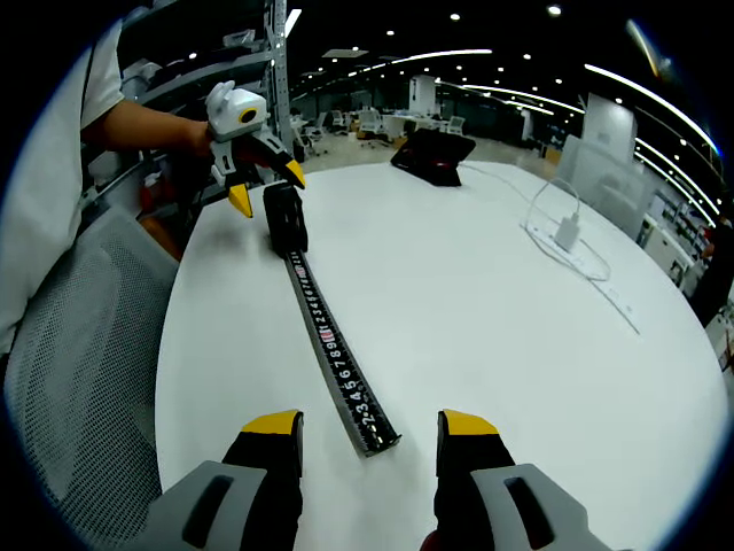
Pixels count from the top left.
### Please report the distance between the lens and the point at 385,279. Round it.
About 26cm

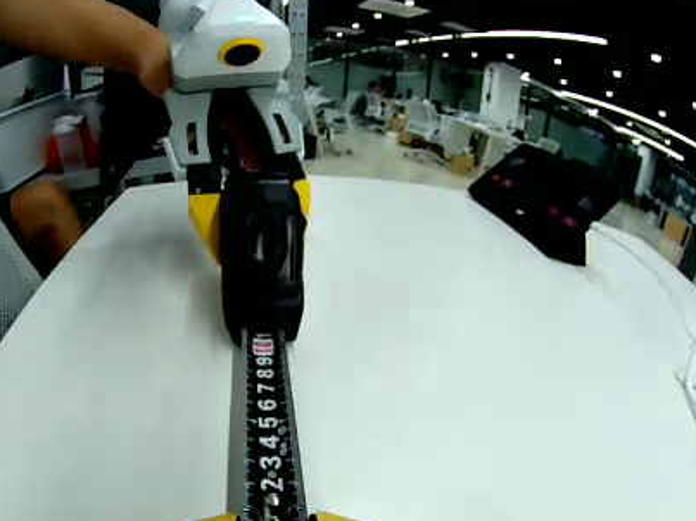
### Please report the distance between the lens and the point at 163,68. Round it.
About 24cm

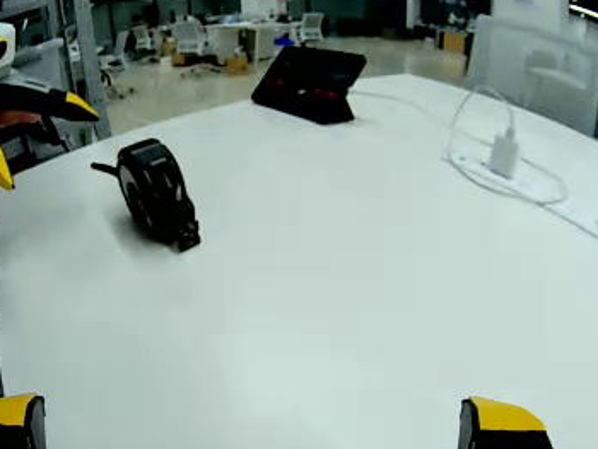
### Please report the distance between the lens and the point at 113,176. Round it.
About 44cm

